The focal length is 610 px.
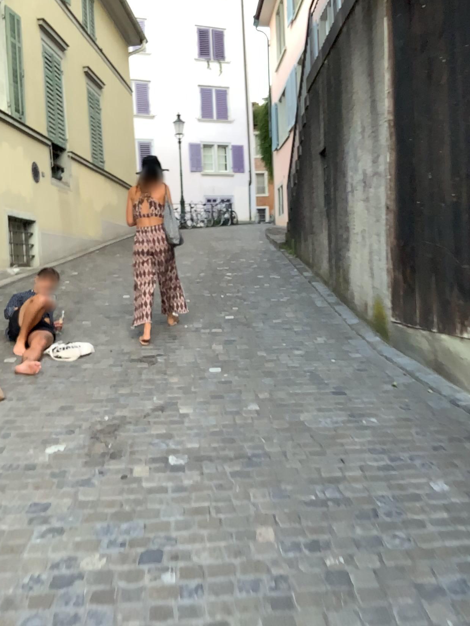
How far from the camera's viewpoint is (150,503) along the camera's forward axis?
8.71 ft

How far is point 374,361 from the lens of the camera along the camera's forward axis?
4748 millimetres

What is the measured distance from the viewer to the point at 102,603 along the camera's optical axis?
2.01 m

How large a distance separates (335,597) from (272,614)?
8.6 inches

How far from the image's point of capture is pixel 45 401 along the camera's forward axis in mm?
3866

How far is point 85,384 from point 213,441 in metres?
1.31

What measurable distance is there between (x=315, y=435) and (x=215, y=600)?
145 centimetres

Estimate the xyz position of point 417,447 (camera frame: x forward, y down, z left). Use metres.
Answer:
(3.24, 0.70, -0.95)

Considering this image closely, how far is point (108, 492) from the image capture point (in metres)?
2.75

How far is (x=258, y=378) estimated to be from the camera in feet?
14.3

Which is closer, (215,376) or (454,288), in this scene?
(454,288)

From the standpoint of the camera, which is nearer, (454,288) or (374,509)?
(374,509)

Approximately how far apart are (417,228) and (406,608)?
118 inches

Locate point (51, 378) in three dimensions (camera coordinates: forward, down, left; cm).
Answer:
(432, 47, 130)

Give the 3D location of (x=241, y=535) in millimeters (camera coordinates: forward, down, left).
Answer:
(2419, 865, -24)

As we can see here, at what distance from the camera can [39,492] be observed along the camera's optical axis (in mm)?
2733

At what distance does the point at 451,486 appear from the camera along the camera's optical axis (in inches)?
111

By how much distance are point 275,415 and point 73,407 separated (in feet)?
4.08

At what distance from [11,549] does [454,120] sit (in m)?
3.37

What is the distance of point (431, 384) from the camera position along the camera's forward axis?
4223mm
